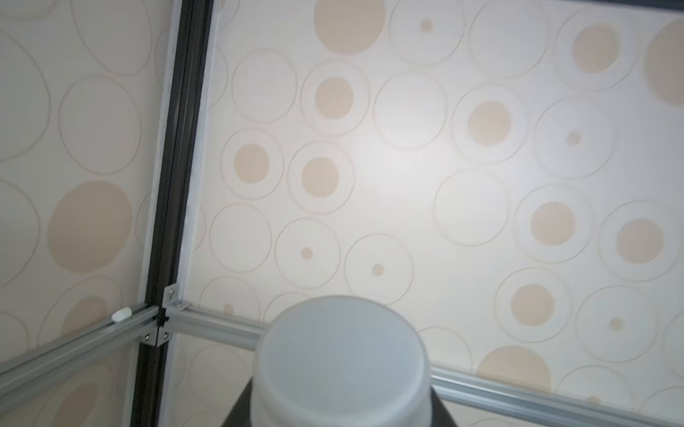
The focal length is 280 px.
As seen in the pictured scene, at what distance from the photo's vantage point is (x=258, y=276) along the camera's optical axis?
44.6 cm

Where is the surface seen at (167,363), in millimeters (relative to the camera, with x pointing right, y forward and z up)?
(-293, 465, -237)

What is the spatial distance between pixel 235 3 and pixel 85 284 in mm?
415

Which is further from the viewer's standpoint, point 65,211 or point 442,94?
point 442,94

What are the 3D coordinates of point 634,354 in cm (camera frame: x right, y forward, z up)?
(40.9, 39.5, -18.5)

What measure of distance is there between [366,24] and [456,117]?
18.0 cm

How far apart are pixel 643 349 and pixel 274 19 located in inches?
26.99

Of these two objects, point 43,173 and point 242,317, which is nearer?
point 43,173

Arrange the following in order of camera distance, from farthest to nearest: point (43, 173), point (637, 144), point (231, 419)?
point (637, 144), point (43, 173), point (231, 419)

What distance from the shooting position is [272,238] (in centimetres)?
44.0

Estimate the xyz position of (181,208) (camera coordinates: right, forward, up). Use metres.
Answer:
(-0.252, 0.435, 0.006)

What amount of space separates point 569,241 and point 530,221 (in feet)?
0.189

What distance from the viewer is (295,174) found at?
42.9 cm

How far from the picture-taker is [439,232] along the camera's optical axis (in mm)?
413

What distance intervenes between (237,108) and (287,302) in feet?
0.969

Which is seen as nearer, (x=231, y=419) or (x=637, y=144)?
(x=231, y=419)

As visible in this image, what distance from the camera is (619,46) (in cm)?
37.6

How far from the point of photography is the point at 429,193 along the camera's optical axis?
41.1 cm

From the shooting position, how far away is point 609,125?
382 mm

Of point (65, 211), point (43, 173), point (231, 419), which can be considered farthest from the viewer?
point (65, 211)

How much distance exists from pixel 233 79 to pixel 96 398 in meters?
0.467

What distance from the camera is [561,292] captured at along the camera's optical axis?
400 mm

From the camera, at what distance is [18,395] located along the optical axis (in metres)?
0.254
